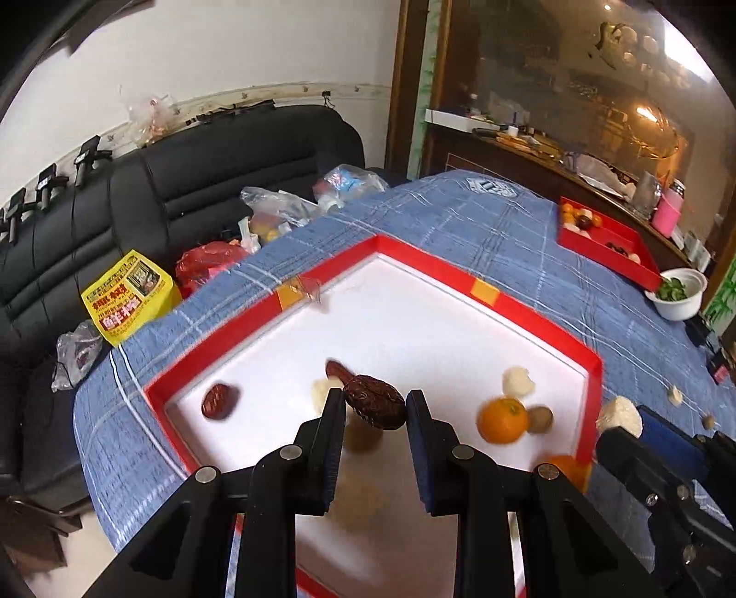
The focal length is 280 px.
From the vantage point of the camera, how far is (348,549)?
116mm

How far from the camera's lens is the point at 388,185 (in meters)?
0.92

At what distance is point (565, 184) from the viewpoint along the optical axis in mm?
627

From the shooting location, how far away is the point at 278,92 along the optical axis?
34.42 inches

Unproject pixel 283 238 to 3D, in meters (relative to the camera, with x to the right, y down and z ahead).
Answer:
(-0.100, -0.102, 0.308)

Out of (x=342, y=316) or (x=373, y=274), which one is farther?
(x=373, y=274)

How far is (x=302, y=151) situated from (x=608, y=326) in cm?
112.8

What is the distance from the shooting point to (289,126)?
86.9 cm

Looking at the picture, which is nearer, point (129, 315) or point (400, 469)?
point (400, 469)

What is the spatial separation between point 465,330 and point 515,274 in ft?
0.45

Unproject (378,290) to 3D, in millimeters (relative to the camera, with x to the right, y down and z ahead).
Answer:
(8, -33, 259)

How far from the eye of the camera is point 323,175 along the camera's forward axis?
1027 millimetres

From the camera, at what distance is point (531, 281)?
0.998 ft

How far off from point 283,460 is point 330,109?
4.244 feet

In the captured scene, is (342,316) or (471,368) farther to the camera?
(342,316)

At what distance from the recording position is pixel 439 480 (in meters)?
0.07

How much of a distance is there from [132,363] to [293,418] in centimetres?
14.9

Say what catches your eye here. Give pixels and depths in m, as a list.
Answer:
- wrinkled dark-brown date (375, 407): 0.113 m
